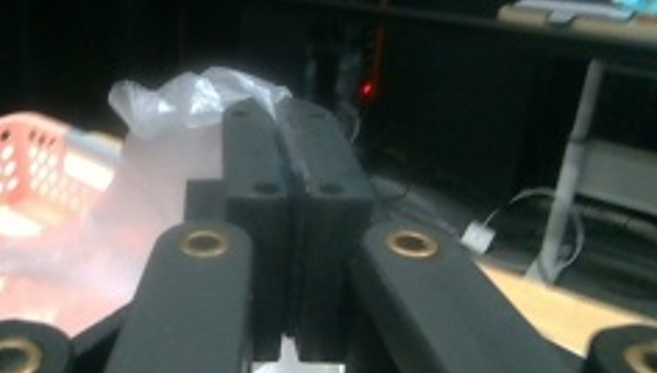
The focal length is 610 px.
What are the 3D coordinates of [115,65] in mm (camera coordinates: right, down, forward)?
(-555, -315, 1499)

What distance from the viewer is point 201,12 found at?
145.5cm

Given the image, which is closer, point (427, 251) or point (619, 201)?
point (427, 251)

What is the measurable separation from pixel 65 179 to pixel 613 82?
148.3 centimetres

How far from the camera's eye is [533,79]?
1.712 m

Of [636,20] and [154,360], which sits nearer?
[154,360]

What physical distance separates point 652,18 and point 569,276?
2.647 ft

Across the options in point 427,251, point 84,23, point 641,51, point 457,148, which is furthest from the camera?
point 457,148

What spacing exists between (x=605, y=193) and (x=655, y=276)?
1.057 feet

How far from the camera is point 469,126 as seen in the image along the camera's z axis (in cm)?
197.2

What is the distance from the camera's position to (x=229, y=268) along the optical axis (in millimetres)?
67

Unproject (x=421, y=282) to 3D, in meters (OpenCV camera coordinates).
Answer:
(0.010, 0.010, 0.069)

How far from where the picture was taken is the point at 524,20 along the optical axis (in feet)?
3.744

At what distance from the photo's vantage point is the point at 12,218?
0.492 m

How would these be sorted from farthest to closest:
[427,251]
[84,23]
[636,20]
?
1. [84,23]
2. [636,20]
3. [427,251]

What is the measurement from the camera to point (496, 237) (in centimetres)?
185.2

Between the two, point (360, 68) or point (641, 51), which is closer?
point (641, 51)

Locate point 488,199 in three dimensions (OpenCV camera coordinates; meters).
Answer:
(0.479, 0.033, 1.983)

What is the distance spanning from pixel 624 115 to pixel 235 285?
1.744 m

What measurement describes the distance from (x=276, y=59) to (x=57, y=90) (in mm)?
577

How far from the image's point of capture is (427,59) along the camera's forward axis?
201.9cm

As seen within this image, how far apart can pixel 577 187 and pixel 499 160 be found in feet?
0.948

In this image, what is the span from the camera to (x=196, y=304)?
61 mm
